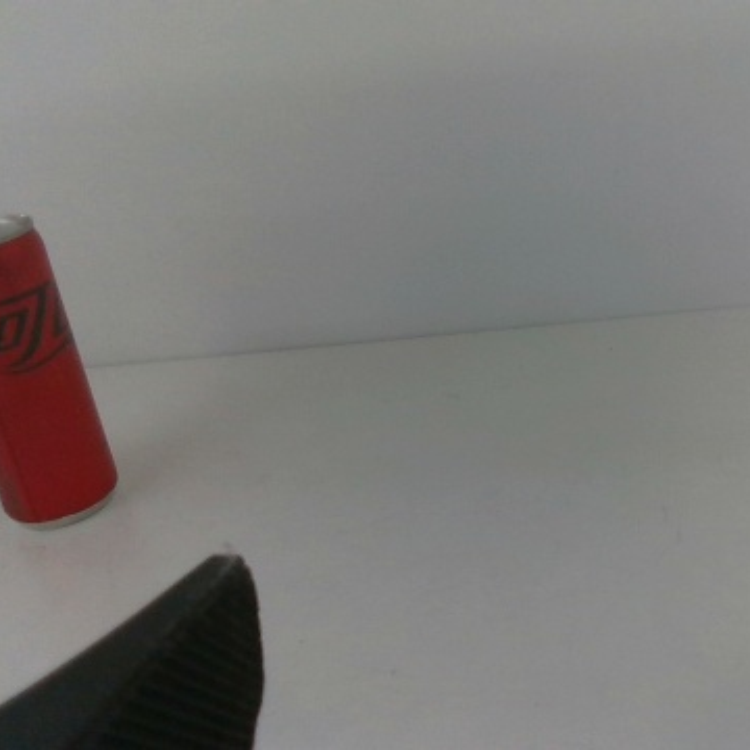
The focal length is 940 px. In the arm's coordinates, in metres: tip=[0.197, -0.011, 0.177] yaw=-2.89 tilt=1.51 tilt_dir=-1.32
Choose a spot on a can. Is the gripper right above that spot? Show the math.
Can: pixel (15, 373)
Spot straight below the gripper: below the picture
Gap right in the picture ≈ -0.236 m
Gap up in the picture ≈ 0.302 m
Picture right, in the arm's axes = (cos(yaw), sin(yaw)) = (cos(-2.89), sin(-2.89)) = (-0.969, -0.249)
Picture up, in the arm's axes = (-sin(yaw), cos(yaw)) = (0.249, -0.969)
Move = gap right × picture right + gap up × picture up = -0.236 × (-0.969, -0.249) + 0.302 × (0.249, -0.969) = (0.304, -0.234) m
Goal = tip + move = (0.197, -0.011) + (0.304, -0.234) = (0.501, -0.245) m
Distance to move = √(0.304² + (-0.234)²) = 0.384 m
Lined up (within 0.02 m)? 0.384 ≥ 0.02, so no
